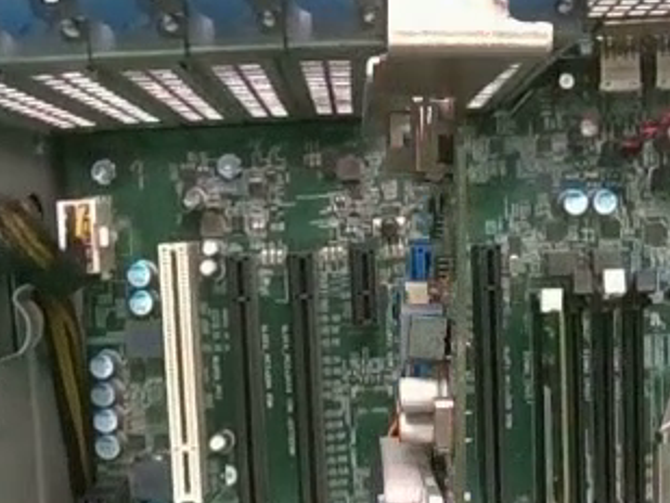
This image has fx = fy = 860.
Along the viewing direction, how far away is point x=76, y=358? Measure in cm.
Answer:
Roughly 28.1 centimetres.
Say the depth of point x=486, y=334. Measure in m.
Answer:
I'd estimate 0.280 metres.
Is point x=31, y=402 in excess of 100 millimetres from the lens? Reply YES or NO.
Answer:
YES.
